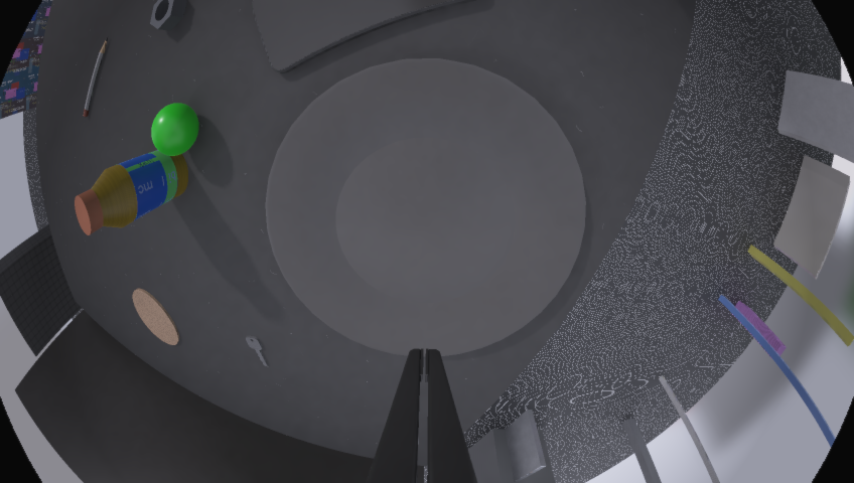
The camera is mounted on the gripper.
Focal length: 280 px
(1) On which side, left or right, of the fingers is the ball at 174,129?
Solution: left
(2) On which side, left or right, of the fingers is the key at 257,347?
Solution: left
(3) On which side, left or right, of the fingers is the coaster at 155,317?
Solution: left
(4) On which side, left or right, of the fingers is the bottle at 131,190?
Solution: left
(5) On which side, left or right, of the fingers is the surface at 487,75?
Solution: right
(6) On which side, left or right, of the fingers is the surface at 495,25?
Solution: right
